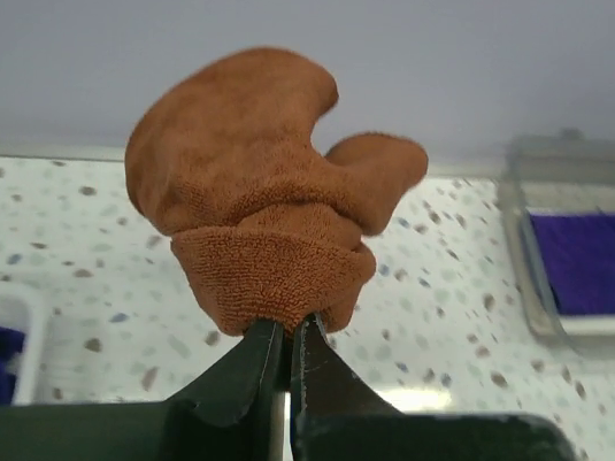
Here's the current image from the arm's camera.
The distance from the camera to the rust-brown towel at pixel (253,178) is 14.4 cm.
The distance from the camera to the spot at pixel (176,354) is 51.0 cm.
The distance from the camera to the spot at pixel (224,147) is 15.7 cm.
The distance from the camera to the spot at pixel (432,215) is 64.6 cm.
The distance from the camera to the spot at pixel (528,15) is 45.7 cm.
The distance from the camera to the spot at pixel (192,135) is 16.3 cm.
